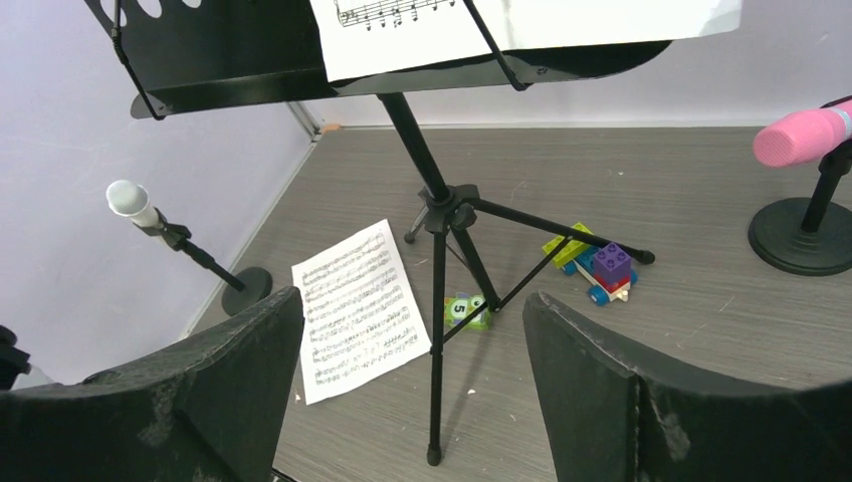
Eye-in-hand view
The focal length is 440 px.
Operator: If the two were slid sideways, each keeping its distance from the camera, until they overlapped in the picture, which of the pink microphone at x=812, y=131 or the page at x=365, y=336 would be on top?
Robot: the pink microphone
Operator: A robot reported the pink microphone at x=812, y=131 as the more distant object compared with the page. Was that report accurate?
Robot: no
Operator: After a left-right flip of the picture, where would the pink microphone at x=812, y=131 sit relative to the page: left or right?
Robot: left
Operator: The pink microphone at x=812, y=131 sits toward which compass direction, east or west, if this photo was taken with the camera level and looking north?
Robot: east
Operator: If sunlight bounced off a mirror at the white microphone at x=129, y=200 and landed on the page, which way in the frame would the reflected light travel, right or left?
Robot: right
